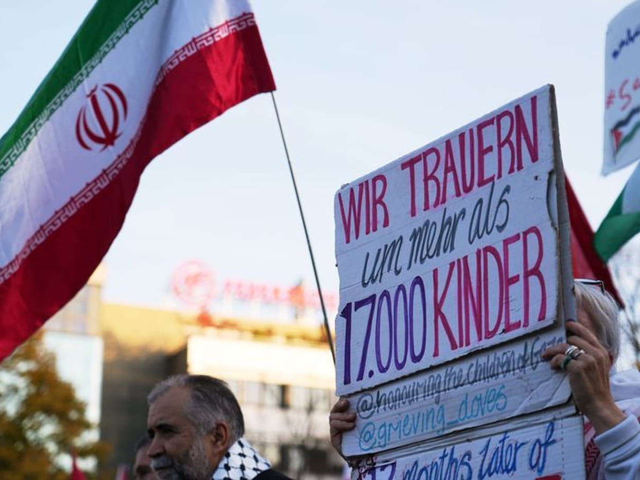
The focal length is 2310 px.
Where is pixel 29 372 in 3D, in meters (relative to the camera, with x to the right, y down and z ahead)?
(-6.06, 2.75, 48.12)

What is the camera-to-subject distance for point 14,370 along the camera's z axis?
48347mm

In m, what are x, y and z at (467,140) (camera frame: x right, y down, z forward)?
(0.41, -0.27, 6.35)

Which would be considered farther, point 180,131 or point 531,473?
point 180,131

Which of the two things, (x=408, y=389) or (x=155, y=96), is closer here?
(x=408, y=389)

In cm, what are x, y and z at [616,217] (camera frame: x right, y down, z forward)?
(139, -11, 1085)

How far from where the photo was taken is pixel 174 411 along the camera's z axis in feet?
31.0

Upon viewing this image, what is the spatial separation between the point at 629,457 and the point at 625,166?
75 cm

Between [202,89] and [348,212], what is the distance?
139 inches

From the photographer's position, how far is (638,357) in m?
21.6

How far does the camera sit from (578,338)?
5433 mm

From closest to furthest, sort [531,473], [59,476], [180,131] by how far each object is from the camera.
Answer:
[531,473] → [180,131] → [59,476]

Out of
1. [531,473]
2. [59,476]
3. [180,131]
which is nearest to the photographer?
[531,473]

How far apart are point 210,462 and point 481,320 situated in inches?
139

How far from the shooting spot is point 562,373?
541 centimetres

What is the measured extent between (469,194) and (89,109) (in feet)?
16.2

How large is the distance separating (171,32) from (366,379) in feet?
14.6

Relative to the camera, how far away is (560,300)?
551 centimetres

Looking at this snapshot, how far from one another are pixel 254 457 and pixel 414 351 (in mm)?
3134

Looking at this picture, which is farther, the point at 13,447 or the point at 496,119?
the point at 13,447

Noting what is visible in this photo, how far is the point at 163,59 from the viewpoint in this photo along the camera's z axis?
10.7 m

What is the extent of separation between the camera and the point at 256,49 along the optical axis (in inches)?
412

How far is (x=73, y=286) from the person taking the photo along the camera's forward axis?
36.1 ft
